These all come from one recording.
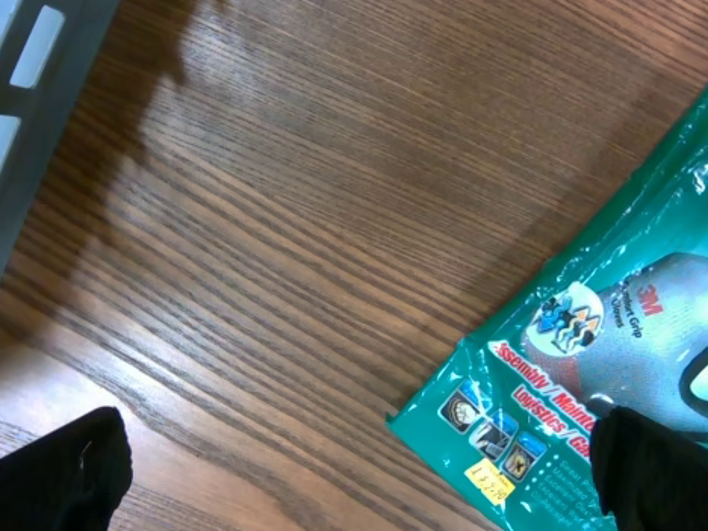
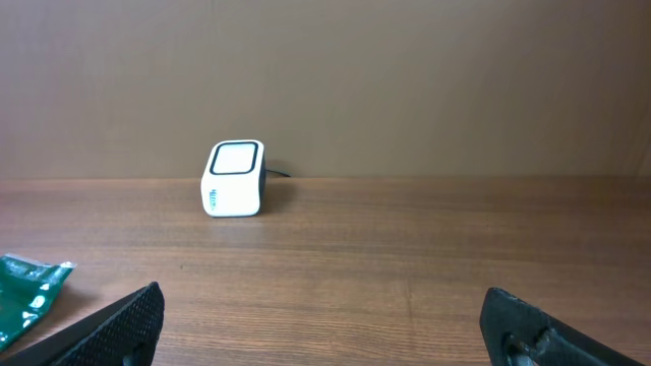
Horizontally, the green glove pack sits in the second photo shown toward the left.
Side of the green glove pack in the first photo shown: right.
